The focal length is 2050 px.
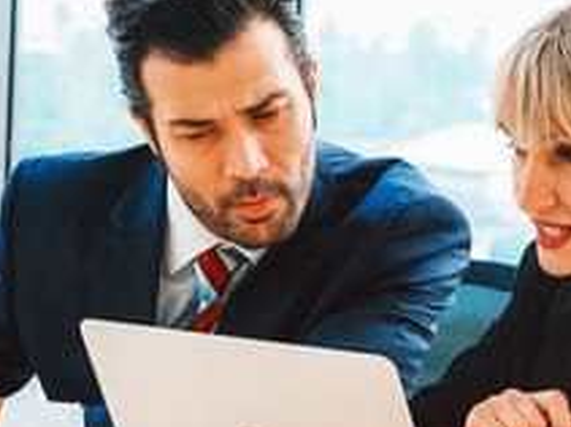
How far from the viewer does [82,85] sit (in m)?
4.20

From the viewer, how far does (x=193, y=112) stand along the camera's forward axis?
2.39m

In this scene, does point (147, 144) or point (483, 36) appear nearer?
point (147, 144)

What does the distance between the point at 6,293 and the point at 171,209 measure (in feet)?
0.83

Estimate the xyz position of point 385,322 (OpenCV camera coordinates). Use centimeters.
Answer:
(11, 13, 234)

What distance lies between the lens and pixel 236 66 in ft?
7.81

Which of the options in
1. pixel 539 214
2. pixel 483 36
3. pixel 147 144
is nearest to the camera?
pixel 539 214

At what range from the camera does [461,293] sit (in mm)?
2470

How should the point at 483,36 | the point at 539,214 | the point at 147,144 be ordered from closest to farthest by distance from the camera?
the point at 539,214 < the point at 147,144 < the point at 483,36

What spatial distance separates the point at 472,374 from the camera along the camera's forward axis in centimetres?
231

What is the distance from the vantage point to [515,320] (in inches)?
91.0

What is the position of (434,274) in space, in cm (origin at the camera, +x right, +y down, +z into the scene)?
(17, 7, 239)

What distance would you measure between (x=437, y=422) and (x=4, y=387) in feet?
2.13

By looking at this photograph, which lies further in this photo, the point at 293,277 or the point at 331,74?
the point at 331,74

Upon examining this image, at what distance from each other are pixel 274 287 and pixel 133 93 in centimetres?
29

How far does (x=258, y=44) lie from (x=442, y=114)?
51.9 inches

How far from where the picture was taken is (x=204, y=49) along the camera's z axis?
7.82 ft

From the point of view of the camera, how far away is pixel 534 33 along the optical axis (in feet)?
7.20

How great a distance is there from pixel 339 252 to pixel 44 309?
0.38 m

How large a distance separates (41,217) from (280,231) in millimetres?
328

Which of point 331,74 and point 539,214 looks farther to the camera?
point 331,74

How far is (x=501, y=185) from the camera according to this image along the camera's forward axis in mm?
3611

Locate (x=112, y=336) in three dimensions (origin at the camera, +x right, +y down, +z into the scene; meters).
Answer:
(-0.15, 0.11, 1.85)
